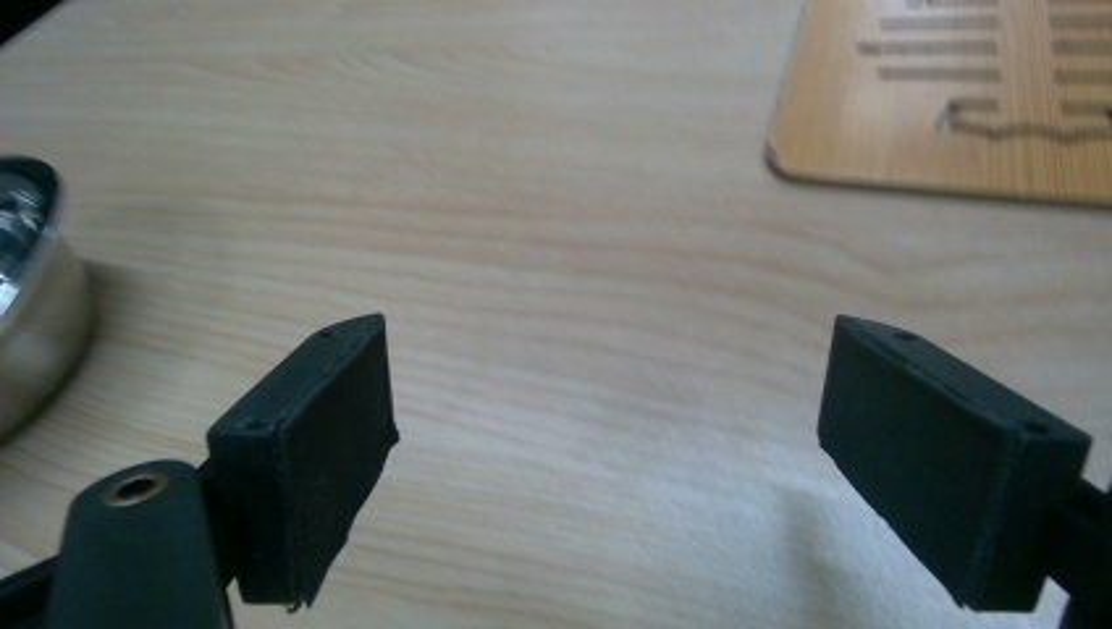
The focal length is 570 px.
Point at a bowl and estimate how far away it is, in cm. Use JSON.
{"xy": [32, 302], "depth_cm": 17.3}
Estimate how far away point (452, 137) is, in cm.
23.4
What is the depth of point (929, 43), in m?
0.197
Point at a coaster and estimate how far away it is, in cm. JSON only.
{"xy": [969, 100], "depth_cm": 17.8}
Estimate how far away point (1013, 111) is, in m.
0.172
